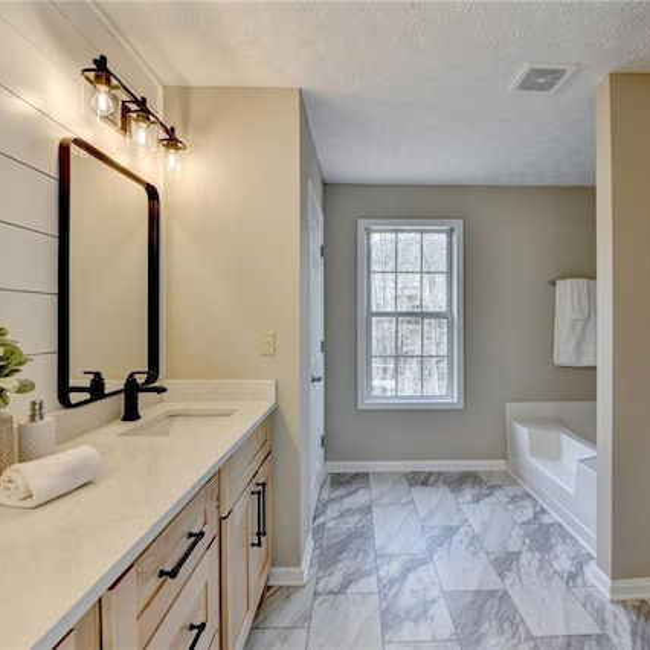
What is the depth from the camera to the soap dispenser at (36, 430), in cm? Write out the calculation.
Opposite edges: (36, 398), (36, 459)
Actual span across the line of sight ≈ 15.4 cm
Span in pixels = 459 − 398 = 61 px
Focal length ≈ 460 px
Distance = focal length × actual span / span in pixels = 460 × 15.4 / 61 = 116.1 cm
